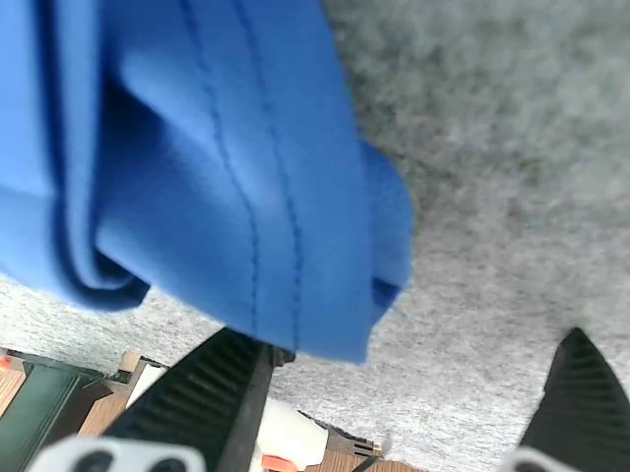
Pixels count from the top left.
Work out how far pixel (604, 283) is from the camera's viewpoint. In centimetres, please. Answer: about 9.2 cm
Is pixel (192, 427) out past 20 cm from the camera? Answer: no
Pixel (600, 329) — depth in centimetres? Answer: about 10.4 cm
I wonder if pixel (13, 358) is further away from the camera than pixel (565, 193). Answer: yes
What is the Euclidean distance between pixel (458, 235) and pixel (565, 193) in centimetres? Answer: about 2.2 cm
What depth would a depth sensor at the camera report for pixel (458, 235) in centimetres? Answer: about 9.1 cm
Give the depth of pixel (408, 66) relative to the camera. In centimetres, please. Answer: about 6.6 cm
